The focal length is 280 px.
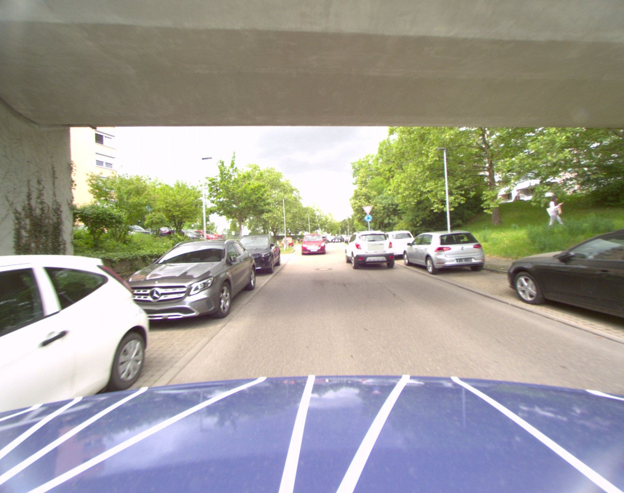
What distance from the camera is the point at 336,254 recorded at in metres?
21.5

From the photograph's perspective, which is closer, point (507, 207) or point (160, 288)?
point (160, 288)

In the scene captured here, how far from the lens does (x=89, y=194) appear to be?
38.4 ft

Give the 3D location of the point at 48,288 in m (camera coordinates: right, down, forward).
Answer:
(-2.16, 0.34, 2.31)

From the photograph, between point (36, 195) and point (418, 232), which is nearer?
point (36, 195)

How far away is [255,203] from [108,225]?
57.9ft

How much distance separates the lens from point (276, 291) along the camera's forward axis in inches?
336

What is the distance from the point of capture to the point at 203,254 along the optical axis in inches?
251

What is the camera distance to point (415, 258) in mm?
11096

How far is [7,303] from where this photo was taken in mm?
2030

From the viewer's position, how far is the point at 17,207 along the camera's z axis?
6.56 meters

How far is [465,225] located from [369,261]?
19192mm

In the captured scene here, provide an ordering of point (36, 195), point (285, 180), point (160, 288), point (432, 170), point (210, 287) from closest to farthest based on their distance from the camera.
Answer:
point (160, 288)
point (210, 287)
point (36, 195)
point (432, 170)
point (285, 180)

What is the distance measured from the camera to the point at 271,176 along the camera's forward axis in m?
61.8

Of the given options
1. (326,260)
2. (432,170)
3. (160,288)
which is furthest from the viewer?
(432,170)

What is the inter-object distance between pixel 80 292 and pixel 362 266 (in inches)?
376

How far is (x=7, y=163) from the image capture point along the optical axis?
6365 millimetres

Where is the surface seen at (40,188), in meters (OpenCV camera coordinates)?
(-7.06, -1.51, 7.24)

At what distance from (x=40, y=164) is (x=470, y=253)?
12532mm

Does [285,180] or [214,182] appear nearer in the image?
[214,182]

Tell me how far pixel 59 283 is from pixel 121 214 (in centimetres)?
1155

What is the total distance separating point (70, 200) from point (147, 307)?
639 centimetres

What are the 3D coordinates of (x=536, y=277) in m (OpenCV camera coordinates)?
(4.20, 0.58, 5.23)
